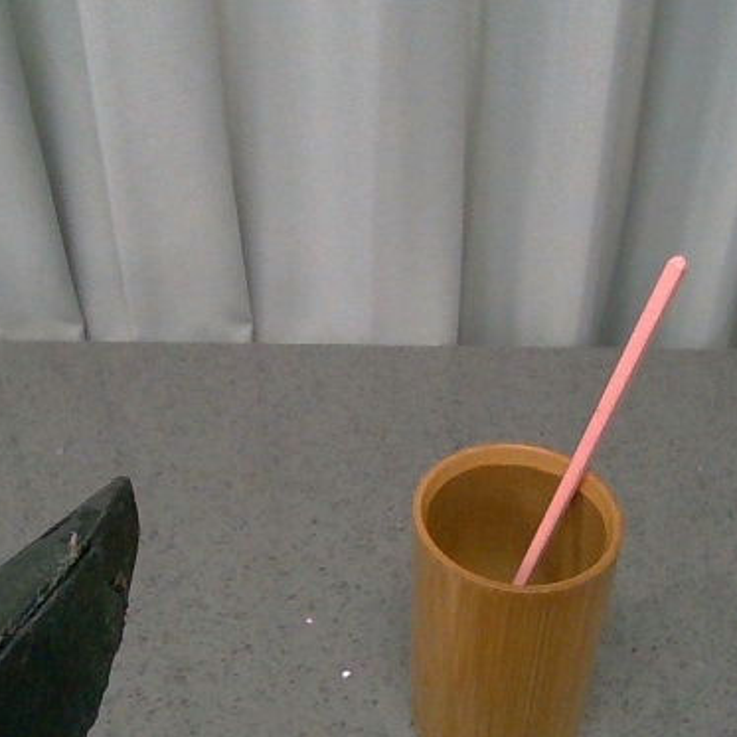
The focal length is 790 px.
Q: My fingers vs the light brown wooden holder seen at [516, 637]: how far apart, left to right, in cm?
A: Maybe 4.2 centimeters to the right.
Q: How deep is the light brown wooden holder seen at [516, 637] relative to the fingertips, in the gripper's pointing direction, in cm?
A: 11.8 centimeters forward.
